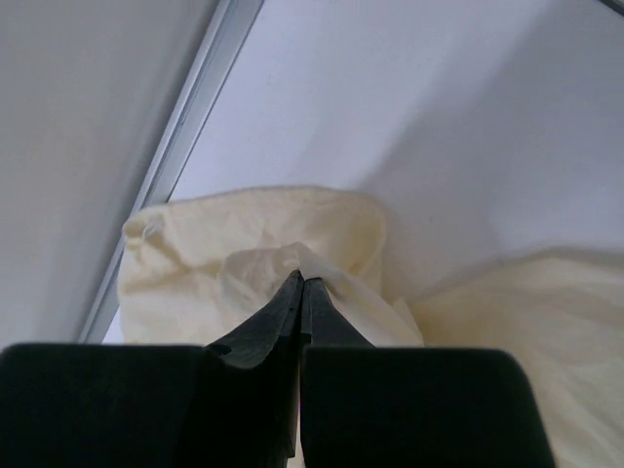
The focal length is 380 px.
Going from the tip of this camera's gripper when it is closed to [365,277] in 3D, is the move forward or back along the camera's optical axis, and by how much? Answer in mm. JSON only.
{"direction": "forward", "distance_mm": 147}

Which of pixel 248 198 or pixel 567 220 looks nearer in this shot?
pixel 567 220

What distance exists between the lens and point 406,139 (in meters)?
0.27

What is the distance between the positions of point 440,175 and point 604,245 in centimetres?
10.7

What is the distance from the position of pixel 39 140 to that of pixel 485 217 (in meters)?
0.34

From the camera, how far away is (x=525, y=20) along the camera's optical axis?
0.23 metres

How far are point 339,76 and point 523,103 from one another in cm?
12.8

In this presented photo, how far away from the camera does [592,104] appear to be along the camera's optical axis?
0.22 metres

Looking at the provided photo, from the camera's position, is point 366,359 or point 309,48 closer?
point 366,359

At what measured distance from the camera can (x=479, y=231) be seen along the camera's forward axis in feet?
0.86

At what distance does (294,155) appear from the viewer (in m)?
0.32

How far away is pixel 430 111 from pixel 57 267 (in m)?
0.42

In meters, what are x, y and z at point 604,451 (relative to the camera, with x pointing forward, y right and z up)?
(0.257, 0.192, -0.150)

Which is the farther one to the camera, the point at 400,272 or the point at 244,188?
the point at 244,188

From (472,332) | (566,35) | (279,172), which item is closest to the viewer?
(566,35)

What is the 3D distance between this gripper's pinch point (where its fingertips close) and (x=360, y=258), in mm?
158

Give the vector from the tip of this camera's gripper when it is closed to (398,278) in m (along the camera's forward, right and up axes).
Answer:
(0.149, 0.066, -0.018)

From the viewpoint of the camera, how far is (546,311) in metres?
0.25

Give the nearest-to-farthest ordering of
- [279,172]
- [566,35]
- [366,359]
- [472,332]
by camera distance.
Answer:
[366,359]
[566,35]
[472,332]
[279,172]

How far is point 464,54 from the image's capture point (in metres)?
0.24

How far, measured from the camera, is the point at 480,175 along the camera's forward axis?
0.837ft

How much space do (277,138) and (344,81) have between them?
0.245 ft

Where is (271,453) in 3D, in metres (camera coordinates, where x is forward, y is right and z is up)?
(0.071, -0.009, -0.042)

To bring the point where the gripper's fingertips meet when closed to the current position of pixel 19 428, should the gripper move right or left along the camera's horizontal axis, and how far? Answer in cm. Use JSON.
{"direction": "left", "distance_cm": 1.8}

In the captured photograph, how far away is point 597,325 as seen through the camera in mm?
242

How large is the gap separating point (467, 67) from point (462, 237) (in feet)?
0.37

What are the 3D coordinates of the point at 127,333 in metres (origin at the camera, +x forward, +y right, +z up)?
(0.454, -0.232, -0.123)
